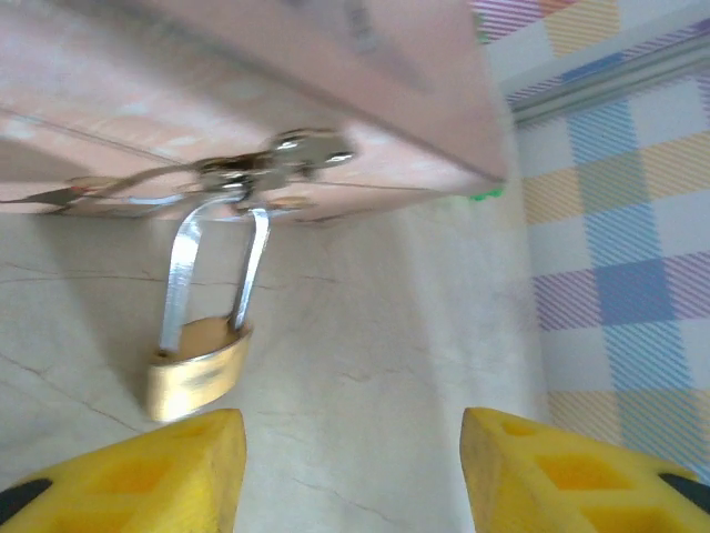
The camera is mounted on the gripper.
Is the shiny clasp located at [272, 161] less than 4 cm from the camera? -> No.
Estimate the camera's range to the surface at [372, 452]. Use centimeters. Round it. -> About 22 cm from the camera.
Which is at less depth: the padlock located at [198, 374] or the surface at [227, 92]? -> It's the surface at [227, 92].
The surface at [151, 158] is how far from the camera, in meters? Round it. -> That's 0.08 m.
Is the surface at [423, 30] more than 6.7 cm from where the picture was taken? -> Yes.
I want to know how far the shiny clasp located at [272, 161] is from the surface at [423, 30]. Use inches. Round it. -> 3 in
